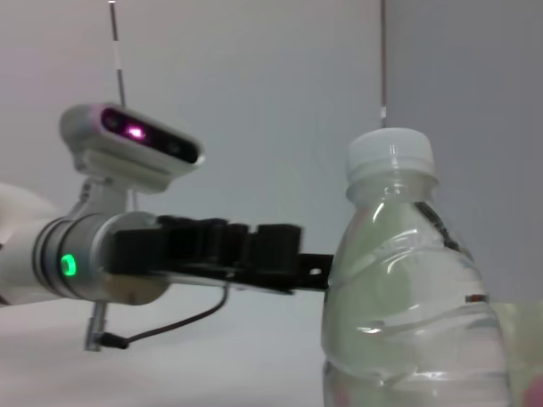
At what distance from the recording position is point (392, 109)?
2.734ft

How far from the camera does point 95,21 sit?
0.726 metres

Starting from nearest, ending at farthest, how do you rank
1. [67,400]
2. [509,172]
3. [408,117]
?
[67,400], [509,172], [408,117]

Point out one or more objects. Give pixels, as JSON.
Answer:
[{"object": "bottle", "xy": [413, 292]}]

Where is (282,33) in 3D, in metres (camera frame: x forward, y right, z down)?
(0.794, 0.016, -0.249)

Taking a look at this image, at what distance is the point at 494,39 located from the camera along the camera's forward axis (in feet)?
1.963

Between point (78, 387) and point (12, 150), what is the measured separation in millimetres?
366

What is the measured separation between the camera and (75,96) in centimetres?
73.8

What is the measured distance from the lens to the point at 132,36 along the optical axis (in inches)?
29.20

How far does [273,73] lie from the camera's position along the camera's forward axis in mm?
802

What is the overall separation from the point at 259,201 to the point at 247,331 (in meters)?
0.263

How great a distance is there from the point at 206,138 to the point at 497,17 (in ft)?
1.354

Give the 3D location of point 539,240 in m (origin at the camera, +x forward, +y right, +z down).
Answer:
(0.567, 0.281, 0.039)

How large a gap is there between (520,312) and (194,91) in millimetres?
509

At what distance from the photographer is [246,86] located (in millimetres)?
795

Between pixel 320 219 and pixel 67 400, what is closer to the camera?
pixel 67 400

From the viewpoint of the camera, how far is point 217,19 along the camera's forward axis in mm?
766

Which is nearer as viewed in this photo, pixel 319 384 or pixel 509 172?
pixel 319 384
